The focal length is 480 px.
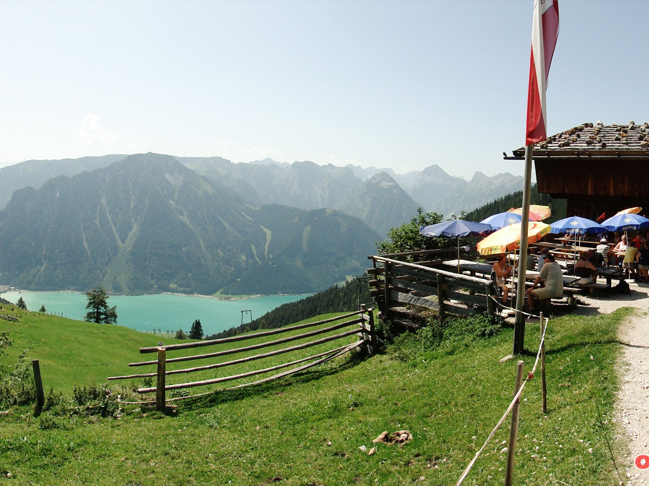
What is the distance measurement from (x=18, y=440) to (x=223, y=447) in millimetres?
4030

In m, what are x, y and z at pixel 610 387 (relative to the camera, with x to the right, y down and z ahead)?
(4.64, 2.35, 7.50)

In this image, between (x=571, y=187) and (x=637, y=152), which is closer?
(x=637, y=152)

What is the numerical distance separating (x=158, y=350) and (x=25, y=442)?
3.63 m

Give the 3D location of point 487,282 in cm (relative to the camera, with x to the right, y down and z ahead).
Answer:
(412, 100, 1181)

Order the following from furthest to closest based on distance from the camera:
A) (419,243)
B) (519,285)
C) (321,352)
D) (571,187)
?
(419,243)
(571,187)
(321,352)
(519,285)

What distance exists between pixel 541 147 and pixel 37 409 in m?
22.9

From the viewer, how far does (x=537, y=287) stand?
13220 millimetres

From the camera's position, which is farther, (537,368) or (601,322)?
(601,322)

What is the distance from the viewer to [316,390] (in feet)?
41.6

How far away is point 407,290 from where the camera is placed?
50.5 ft

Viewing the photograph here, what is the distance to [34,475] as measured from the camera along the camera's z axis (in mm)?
8326

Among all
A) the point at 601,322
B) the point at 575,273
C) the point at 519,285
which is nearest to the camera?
the point at 519,285

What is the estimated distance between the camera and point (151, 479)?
818 cm

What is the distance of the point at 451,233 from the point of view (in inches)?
704

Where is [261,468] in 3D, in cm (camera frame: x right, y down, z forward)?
(-103, 375, 805)

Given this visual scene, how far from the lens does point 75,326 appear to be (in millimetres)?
46775

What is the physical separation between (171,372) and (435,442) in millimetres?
9041

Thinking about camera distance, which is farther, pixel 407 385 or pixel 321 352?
pixel 321 352

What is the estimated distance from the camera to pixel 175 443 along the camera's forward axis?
991 cm

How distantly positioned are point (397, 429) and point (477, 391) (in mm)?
1718

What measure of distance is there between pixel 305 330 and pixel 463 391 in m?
36.9

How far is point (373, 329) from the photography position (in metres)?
15.0
